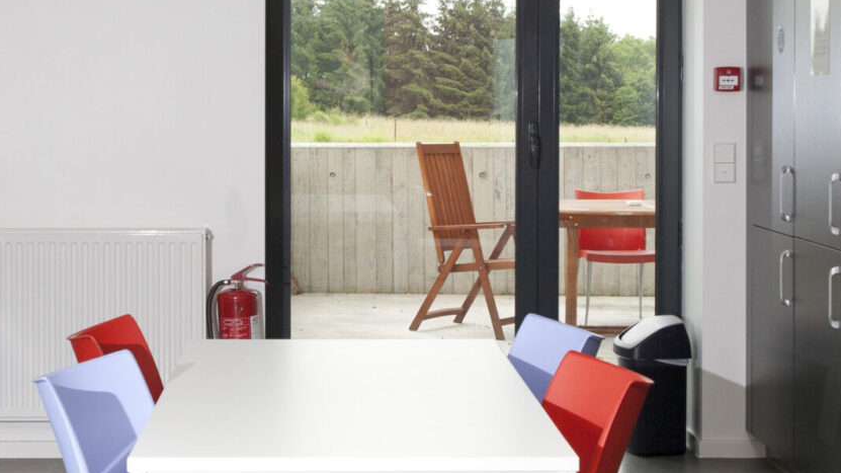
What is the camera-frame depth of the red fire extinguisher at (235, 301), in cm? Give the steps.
Edges: (247, 265), (247, 339)
Actual size across the view: about 29.5 cm
Apparent size = 339 - 265 = 74 px
Focal length: about 1310 px
Depth = focal length * actual size / apparent size = 1310 * 29.5 / 74 = 522.2 cm
